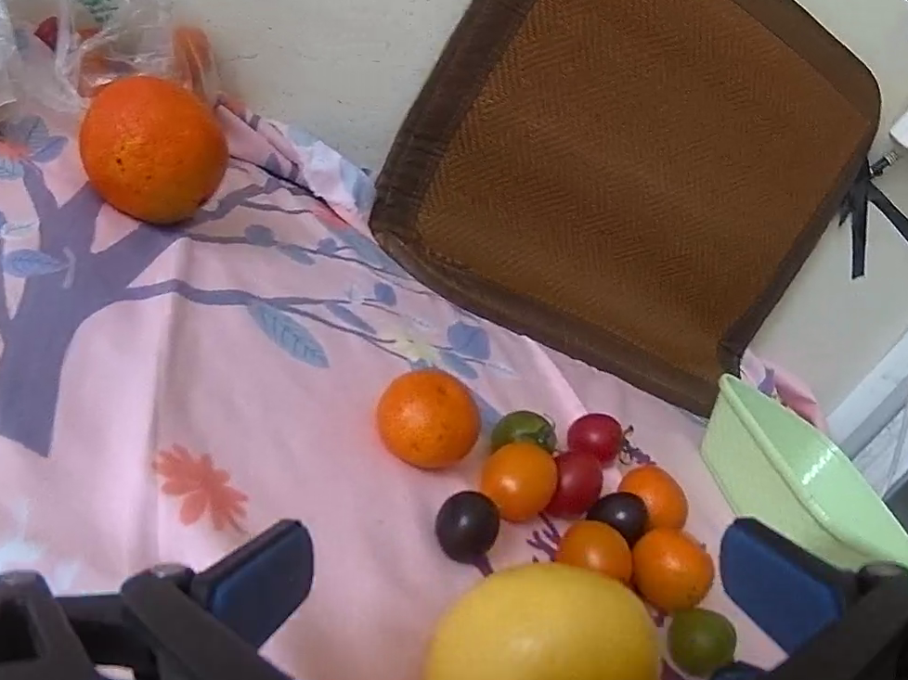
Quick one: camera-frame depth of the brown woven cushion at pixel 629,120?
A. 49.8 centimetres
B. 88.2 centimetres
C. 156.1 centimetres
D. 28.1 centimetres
A

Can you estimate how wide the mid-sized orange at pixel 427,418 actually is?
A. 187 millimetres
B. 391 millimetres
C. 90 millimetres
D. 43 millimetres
D

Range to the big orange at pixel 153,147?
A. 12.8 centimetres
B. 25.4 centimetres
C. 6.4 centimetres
B

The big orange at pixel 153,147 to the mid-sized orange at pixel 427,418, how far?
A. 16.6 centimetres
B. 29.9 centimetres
A

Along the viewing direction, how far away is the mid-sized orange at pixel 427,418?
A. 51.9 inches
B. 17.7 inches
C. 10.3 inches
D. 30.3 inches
C

